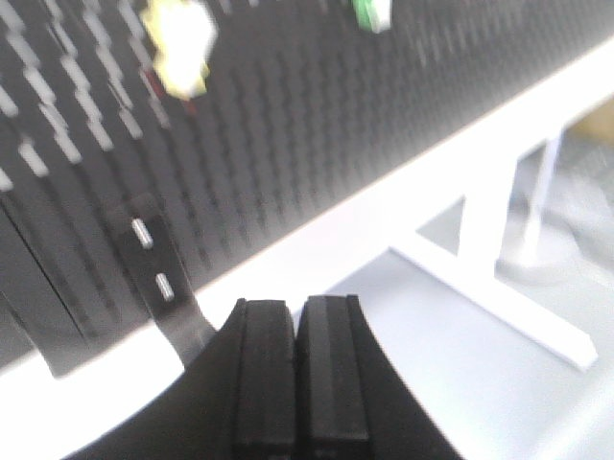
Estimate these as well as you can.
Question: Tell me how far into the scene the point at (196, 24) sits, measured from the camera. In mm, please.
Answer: 232 mm.

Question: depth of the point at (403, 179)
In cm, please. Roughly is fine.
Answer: 41 cm.

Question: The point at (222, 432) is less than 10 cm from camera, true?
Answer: Yes.

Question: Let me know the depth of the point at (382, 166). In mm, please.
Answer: 394 mm.

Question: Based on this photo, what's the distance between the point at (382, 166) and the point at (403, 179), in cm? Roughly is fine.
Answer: 3 cm.

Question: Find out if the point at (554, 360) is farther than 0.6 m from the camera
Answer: Yes.

